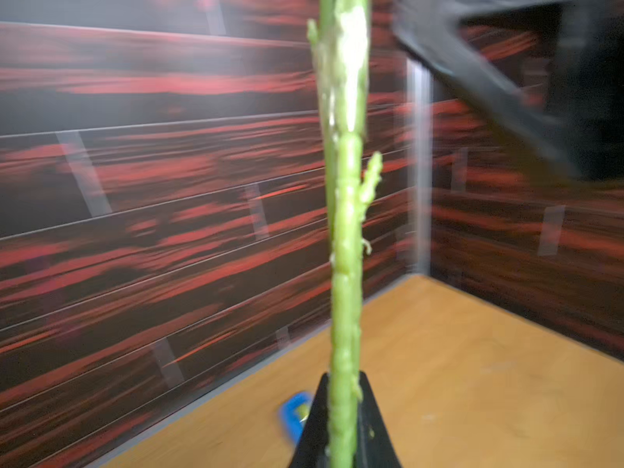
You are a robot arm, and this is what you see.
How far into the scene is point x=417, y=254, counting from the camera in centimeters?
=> 81.4 cm.
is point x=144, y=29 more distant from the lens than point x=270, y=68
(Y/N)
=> N.
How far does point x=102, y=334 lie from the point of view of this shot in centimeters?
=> 44.8 cm.
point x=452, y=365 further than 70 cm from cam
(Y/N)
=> N.
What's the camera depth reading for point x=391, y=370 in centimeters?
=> 52.2 cm.
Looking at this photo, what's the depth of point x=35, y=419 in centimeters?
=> 43.1 cm.
